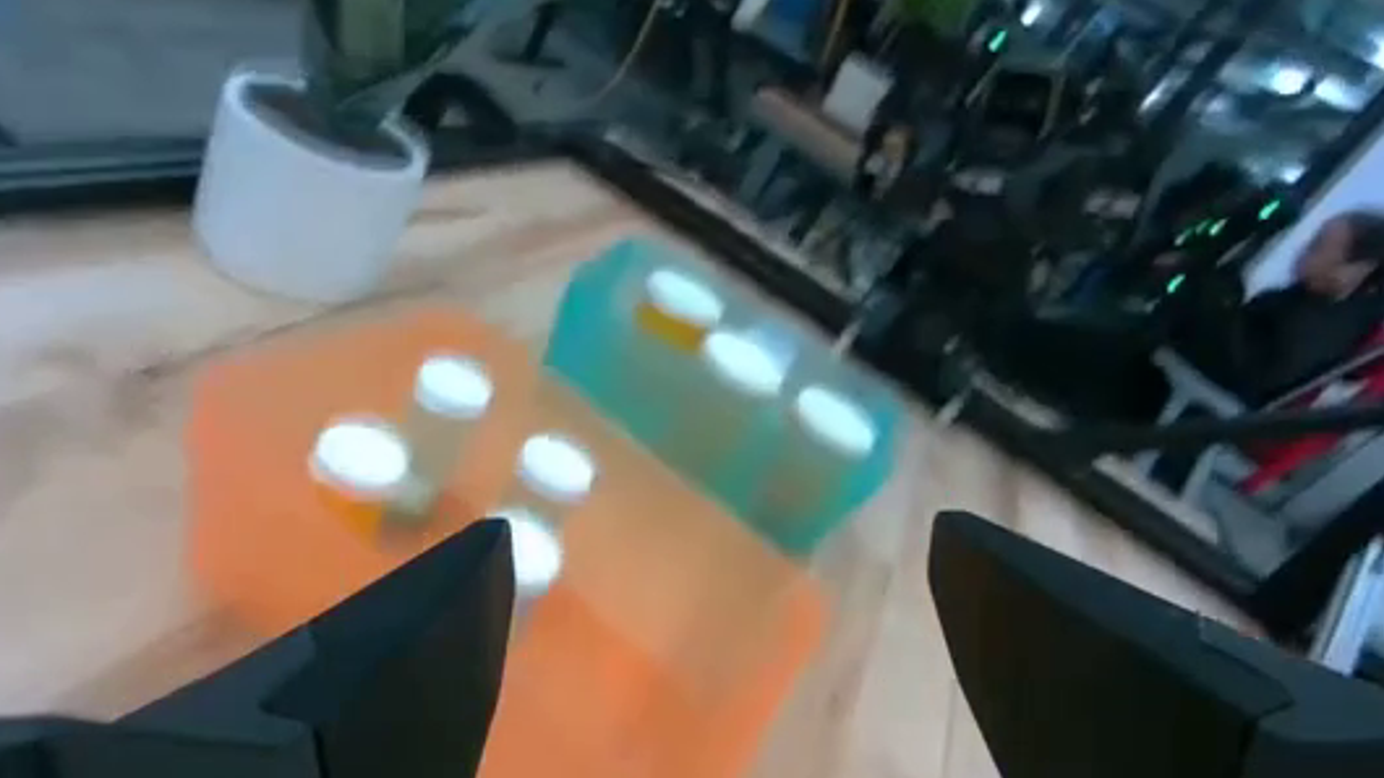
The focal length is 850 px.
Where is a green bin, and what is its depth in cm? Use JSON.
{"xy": [727, 424], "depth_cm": 41.4}
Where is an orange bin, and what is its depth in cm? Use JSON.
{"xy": [581, 711], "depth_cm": 29.4}
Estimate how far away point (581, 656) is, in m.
0.313
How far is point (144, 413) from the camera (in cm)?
30.7
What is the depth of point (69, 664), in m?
0.226
